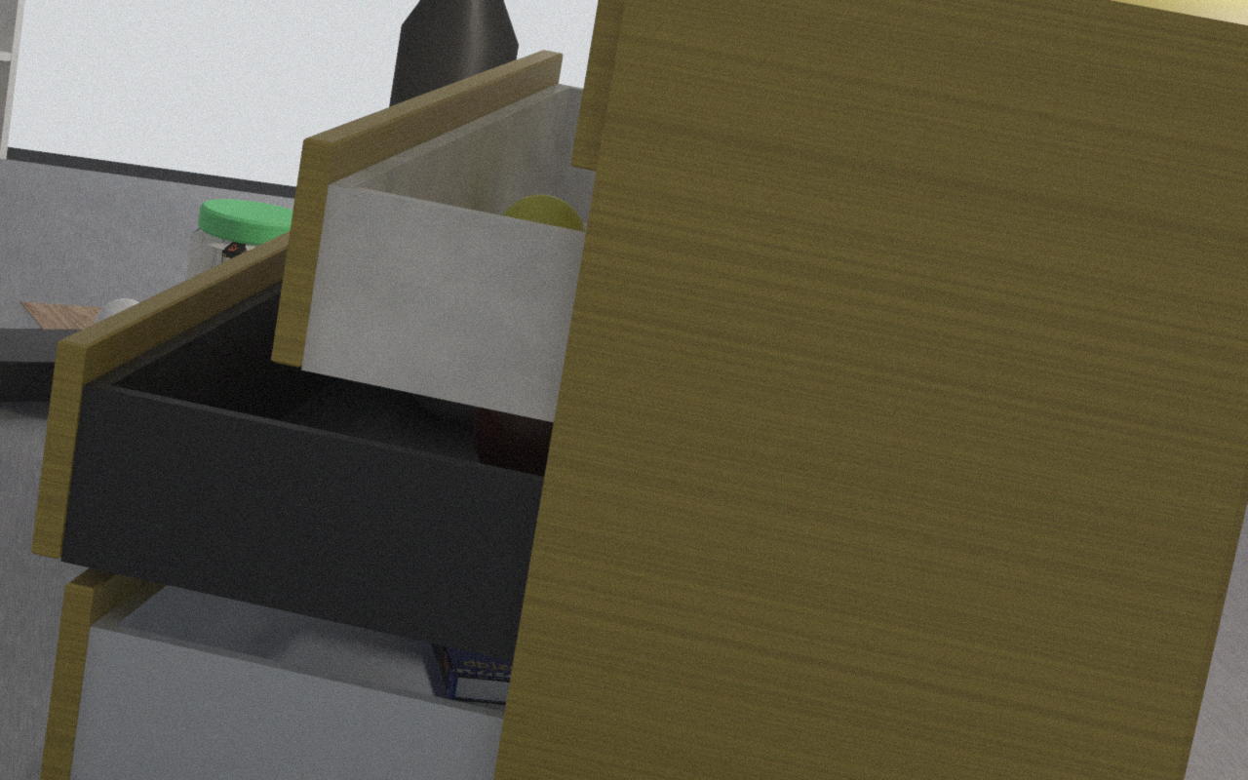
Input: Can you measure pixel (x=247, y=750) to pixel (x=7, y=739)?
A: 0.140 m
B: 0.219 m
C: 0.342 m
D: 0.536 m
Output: A
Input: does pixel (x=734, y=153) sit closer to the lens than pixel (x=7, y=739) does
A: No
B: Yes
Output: B
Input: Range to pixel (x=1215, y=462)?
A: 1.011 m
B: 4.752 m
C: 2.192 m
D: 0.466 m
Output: A
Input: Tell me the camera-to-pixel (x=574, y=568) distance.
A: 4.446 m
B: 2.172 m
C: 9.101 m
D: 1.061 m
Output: D
